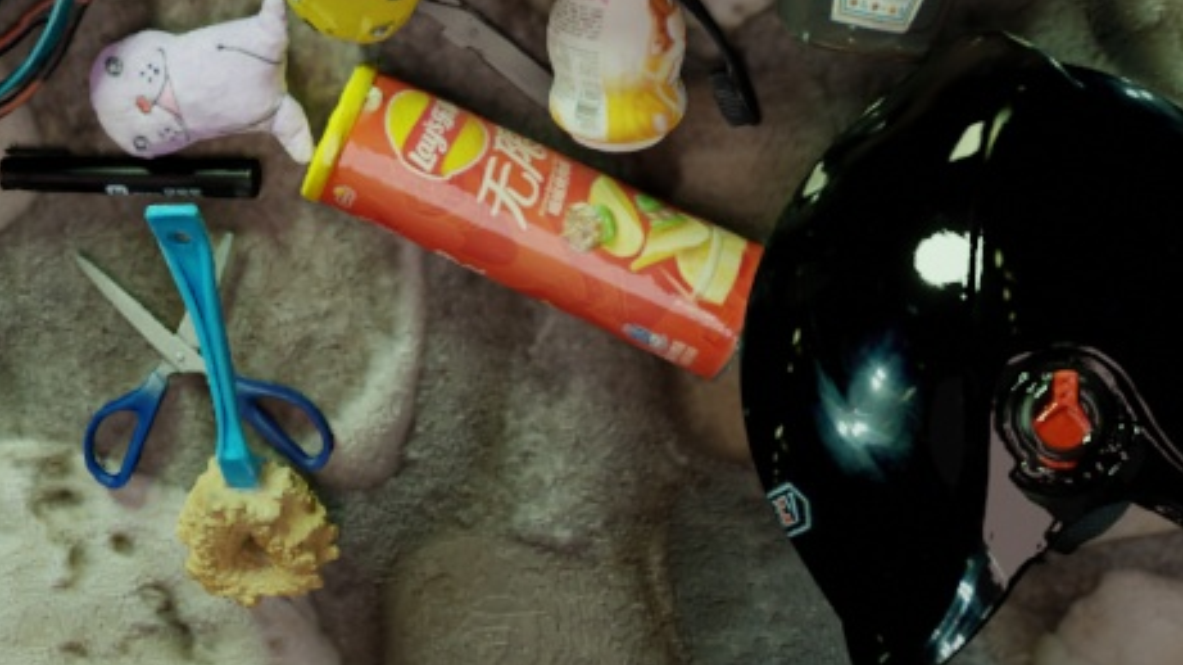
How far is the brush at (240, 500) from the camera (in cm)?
116.5
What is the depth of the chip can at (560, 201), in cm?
110.4
